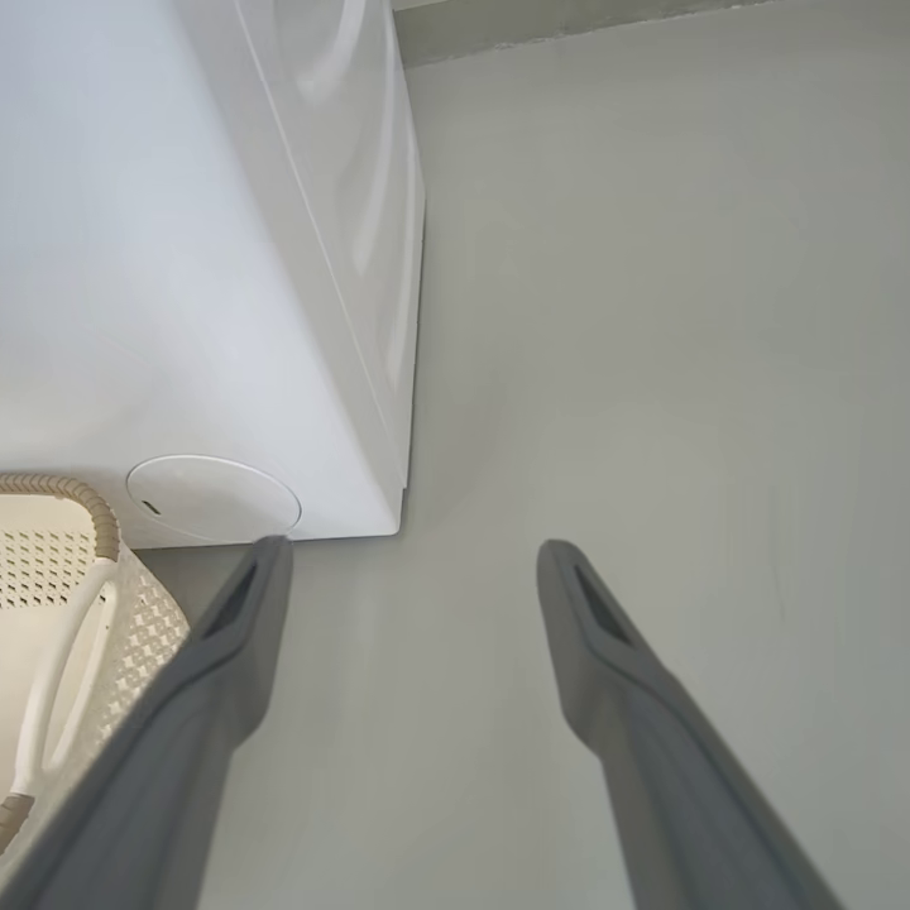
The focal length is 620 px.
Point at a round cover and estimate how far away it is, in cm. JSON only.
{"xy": [215, 498], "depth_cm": 37.3}
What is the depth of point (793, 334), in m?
0.441
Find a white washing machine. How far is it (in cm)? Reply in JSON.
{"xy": [90, 254], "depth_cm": 22.8}
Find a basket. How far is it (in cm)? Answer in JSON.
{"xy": [90, 507], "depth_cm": 31.9}
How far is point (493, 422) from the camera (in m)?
0.457
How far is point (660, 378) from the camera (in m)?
0.446
